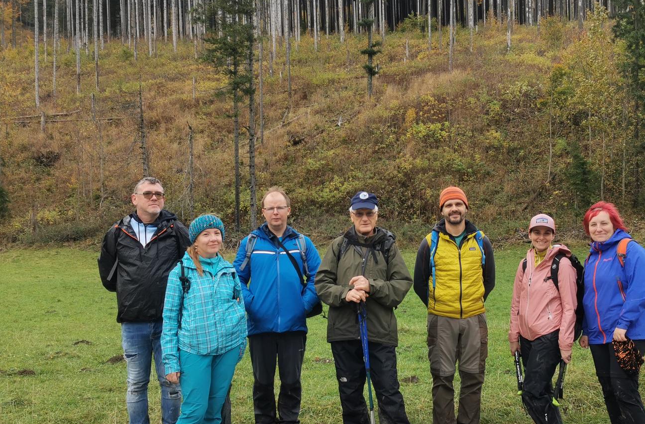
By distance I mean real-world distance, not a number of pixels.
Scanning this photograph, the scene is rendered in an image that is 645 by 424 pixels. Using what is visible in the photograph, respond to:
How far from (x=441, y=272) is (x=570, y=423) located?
83.2 inches

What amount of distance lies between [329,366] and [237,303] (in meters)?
5.23

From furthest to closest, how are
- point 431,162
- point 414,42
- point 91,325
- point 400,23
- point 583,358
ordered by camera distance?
point 400,23 → point 414,42 → point 431,162 → point 91,325 → point 583,358

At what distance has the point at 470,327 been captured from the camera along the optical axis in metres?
4.98

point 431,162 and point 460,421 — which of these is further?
point 431,162

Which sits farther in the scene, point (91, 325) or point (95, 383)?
point (91, 325)

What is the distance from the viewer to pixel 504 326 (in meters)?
12.4

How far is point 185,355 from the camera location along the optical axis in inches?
179

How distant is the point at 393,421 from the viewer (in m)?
4.67

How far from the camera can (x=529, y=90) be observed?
3349cm

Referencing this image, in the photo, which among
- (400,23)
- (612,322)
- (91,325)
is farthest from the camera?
(400,23)

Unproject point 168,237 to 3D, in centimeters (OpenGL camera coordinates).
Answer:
(-140, -24, -525)

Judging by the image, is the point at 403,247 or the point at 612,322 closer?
the point at 612,322

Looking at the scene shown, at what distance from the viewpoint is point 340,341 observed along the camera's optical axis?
493 centimetres

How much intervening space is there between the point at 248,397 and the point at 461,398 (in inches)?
128

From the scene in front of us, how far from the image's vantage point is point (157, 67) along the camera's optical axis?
50.8 metres

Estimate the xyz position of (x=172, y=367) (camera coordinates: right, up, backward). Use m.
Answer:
(-1.19, -1.24, -4.51)

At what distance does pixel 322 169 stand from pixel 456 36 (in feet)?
81.0

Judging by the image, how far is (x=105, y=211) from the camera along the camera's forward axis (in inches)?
1296

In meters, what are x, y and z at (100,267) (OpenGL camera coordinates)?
(-2.03, -0.52, -5.33)

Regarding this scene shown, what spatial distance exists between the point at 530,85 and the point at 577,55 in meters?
6.81

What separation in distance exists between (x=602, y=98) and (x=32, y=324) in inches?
1001

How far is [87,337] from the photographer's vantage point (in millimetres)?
13135
